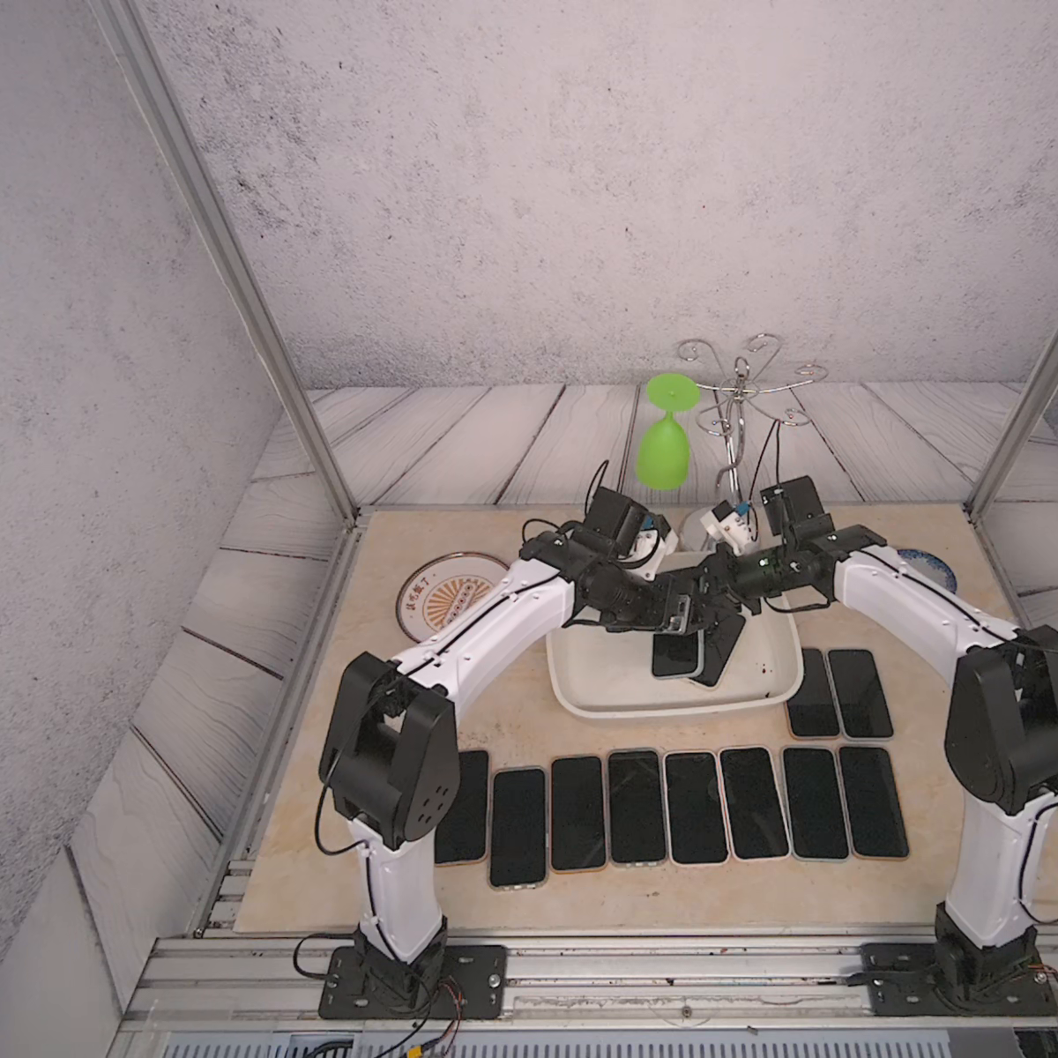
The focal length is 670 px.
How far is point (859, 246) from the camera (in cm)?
91.8
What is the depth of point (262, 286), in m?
0.950
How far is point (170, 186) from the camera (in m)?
0.810
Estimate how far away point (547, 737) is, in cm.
94.5
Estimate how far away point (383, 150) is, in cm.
82.6
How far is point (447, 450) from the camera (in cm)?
118.1
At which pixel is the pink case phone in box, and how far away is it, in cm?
(855, 672), 100.6 cm
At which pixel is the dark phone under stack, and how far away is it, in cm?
(812, 711), 96.6 cm
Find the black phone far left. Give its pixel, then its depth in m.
(518, 806), 0.878 m
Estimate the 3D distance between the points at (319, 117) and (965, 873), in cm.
108.4
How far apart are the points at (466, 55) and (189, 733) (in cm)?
86.9
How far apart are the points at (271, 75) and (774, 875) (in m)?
1.117
